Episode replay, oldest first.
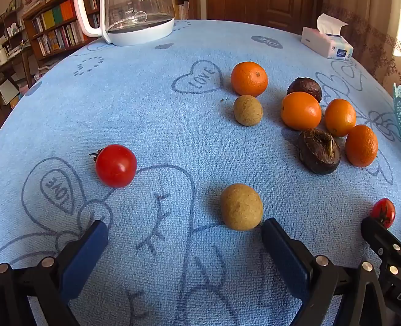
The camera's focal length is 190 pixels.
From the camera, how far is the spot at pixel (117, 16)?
258 mm
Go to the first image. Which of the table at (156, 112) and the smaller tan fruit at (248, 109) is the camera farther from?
The table
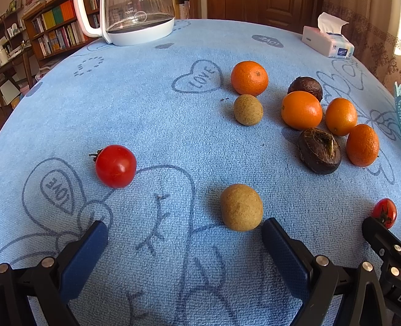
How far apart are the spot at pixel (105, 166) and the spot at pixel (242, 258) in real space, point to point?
100 mm
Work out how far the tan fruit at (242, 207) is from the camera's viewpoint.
97 mm
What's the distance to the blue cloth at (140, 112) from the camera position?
170 mm
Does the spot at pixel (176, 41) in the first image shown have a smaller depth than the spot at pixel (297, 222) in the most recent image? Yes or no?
No
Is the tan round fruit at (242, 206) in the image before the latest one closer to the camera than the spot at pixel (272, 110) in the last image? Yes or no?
Yes
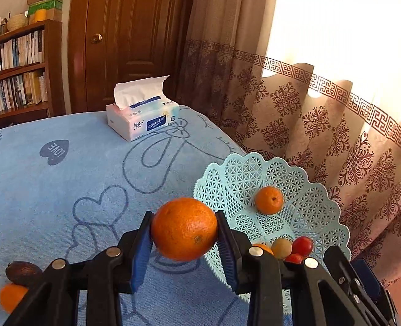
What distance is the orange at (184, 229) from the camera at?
92 mm
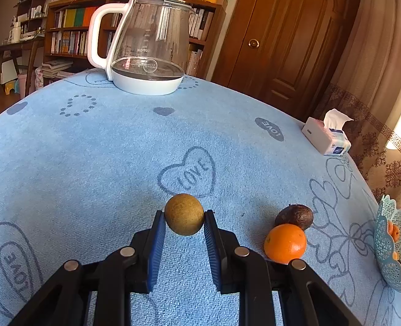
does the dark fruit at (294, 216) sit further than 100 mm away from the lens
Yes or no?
Yes
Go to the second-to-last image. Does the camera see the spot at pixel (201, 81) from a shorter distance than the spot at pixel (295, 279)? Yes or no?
No
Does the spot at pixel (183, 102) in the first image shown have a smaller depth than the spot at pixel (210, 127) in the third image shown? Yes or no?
Yes
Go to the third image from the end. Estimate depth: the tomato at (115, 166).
109 mm
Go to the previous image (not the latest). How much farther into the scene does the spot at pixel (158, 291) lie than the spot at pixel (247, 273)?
82 mm
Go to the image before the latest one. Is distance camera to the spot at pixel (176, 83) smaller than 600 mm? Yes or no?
No
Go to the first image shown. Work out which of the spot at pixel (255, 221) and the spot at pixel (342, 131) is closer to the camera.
The spot at pixel (255, 221)
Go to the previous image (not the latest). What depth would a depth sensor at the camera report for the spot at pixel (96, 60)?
982 mm
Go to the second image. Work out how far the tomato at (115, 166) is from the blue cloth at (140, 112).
79 mm
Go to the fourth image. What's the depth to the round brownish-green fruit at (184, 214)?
110 mm
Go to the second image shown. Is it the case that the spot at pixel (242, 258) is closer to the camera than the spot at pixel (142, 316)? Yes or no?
No
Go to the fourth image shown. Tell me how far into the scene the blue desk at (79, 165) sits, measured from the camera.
157 mm
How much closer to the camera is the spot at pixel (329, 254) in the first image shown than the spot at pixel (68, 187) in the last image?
40 mm
